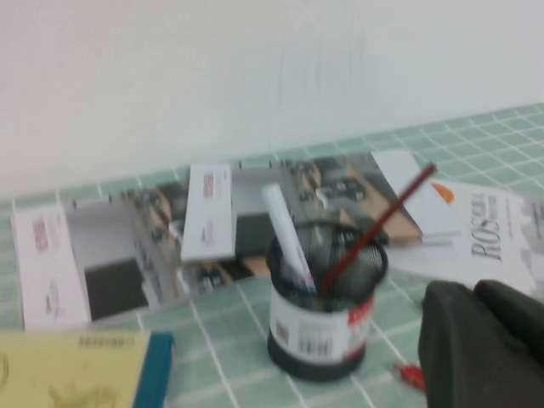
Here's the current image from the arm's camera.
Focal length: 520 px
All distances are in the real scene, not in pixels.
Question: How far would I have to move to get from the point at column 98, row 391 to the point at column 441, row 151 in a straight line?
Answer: 24.0in

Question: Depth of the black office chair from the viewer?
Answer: This photo doesn't show any black office chair.

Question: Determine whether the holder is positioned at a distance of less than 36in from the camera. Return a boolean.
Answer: true

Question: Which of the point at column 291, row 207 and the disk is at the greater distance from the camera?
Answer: I can't tell, because I don't see any disk.

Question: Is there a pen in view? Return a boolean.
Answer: true

